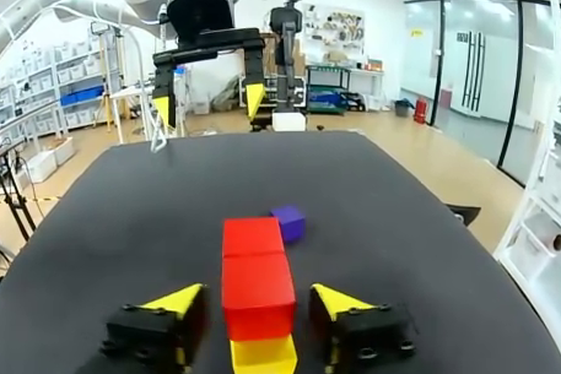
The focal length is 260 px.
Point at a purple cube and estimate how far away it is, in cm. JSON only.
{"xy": [290, 218], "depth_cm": 29.4}
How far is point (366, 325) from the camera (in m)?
0.068
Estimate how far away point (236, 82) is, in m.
3.798
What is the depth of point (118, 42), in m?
3.202
